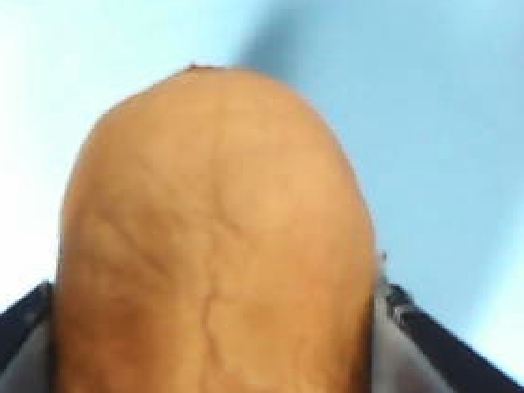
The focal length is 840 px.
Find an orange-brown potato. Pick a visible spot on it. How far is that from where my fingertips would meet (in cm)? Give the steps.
Where the fingertips would meet: at (212, 304), depth ~ 13.4 cm
Orange-brown potato: at (212, 307), depth ~ 10.6 cm
Forward = object depth - fingertip depth = 10.6 - 13.4 = -2.8 cm
Right of the fingertips ~ 0.0 cm
Down from the fingertips ~ -0.5 cm
Total distance = sqrt(forward**2 + right**2 + down**2) = sqrt((-2.8)**2 + 0.0**2 + (-0.5)**2) = 2.8 cm
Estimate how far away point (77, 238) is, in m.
0.12
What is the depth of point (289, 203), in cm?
11.2
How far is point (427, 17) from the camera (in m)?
0.18
